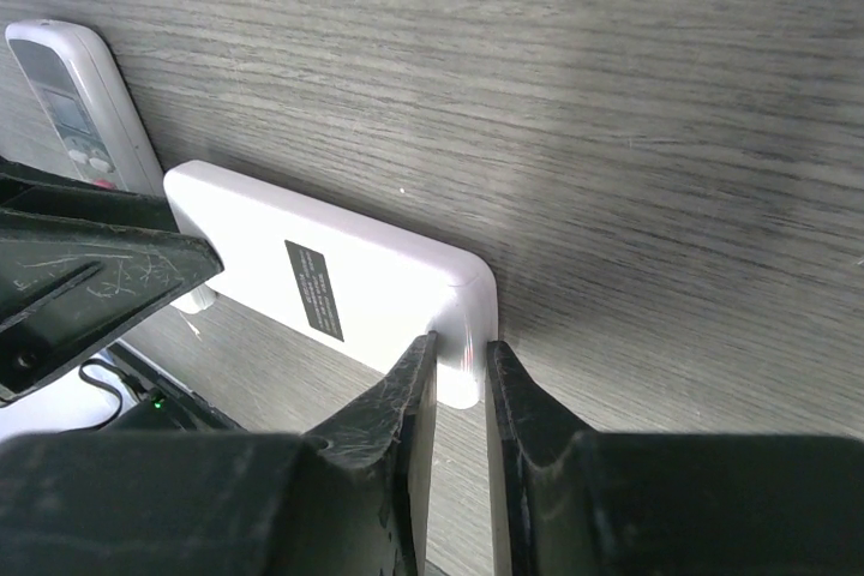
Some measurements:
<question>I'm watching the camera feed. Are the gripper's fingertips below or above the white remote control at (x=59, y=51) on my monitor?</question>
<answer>Below</answer>
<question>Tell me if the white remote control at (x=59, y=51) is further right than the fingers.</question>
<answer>No</answer>
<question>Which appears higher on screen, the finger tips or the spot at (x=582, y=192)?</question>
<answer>The spot at (x=582, y=192)</answer>
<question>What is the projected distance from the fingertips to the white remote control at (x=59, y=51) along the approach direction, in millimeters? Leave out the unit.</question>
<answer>103</answer>
